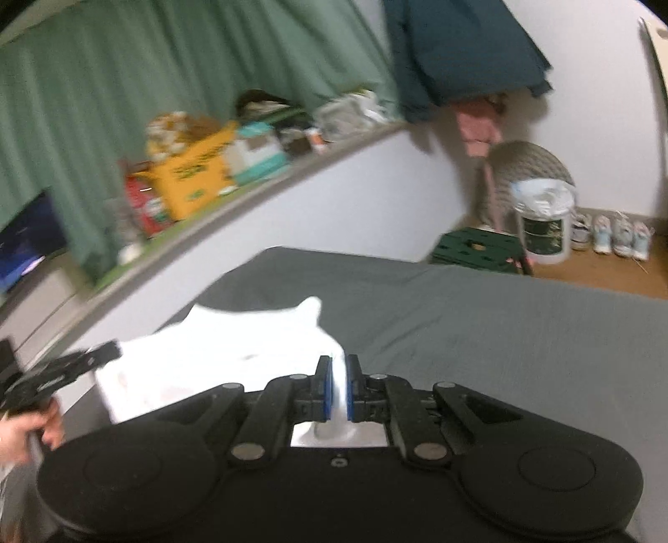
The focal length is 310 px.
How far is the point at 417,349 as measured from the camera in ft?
0.94

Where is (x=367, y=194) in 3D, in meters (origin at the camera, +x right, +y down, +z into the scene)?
(0.106, -0.339, 1.059)

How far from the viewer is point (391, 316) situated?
1.128 ft

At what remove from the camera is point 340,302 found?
1.355ft

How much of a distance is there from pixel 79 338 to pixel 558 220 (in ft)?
4.88

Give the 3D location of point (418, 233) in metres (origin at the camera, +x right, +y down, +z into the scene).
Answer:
(0.343, -0.243, 1.263)

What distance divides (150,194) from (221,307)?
73.0 centimetres

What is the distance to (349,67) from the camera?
0.97 m

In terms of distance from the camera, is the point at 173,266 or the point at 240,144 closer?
the point at 173,266

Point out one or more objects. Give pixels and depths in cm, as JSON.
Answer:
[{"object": "green curtain", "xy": [145, 75], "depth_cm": 91.3}, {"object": "white bucket", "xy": [542, 225], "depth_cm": 91.1}, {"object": "grey ledge", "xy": [265, 194], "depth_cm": 82.1}, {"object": "yellow cardboard box", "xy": [196, 175], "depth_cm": 98.6}]

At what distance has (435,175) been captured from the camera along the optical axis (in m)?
1.29

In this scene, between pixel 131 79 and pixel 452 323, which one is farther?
pixel 131 79

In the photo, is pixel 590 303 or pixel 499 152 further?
pixel 499 152

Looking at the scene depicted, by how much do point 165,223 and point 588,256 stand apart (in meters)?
1.60

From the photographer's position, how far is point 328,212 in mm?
968

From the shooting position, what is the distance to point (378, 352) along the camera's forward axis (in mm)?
306

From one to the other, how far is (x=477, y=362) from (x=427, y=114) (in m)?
1.09

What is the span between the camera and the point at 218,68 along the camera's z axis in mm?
1099
